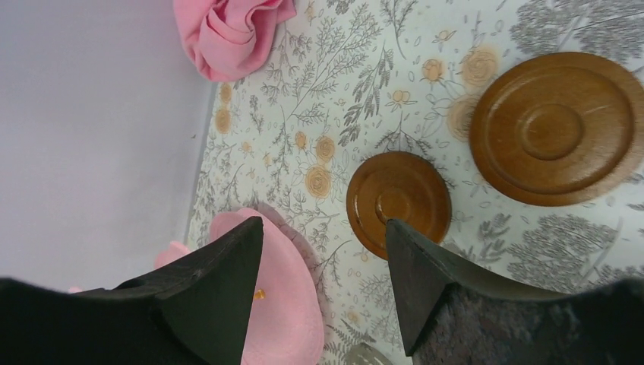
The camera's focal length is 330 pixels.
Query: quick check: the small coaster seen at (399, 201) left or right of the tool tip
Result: Right
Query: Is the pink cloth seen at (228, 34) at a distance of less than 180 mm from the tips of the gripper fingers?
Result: No
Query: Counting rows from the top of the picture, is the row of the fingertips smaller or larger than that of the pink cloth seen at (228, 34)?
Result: Larger
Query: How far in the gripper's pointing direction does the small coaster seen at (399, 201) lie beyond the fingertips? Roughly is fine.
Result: 0.11 m
